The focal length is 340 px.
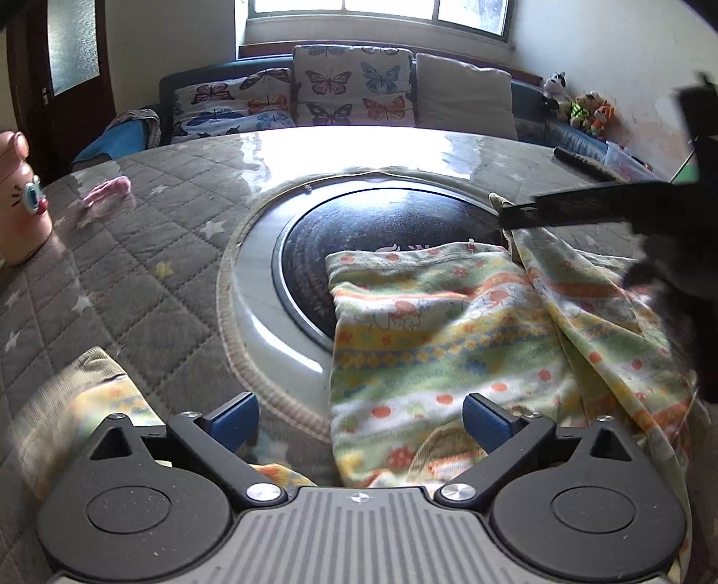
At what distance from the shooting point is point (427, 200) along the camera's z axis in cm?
32.3

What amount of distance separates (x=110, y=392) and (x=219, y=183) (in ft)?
0.861

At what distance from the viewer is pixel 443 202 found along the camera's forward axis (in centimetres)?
32.4

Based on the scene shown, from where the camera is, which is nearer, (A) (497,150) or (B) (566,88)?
(A) (497,150)

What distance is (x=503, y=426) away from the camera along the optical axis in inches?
4.15

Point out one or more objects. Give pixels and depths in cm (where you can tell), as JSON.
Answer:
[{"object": "round black hob", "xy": [382, 220], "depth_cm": 29.0}, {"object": "ribbed cuff", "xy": [74, 391]}]

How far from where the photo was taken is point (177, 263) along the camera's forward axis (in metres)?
0.231

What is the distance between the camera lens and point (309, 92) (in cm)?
137.1

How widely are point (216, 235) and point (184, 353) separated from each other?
0.121m

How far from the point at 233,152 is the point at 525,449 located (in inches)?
18.08

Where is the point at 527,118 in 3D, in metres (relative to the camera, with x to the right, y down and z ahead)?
(1.034, -1.230, 1.639)

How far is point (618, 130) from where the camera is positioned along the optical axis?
50.17 inches

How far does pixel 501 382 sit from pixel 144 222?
33.5cm

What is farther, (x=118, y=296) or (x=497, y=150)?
(x=497, y=150)

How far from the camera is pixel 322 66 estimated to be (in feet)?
4.269

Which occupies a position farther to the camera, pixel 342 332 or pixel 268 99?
pixel 268 99

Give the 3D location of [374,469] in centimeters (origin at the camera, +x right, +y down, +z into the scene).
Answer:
(0.5, 6.8, 13.6)

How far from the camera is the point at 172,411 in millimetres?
152
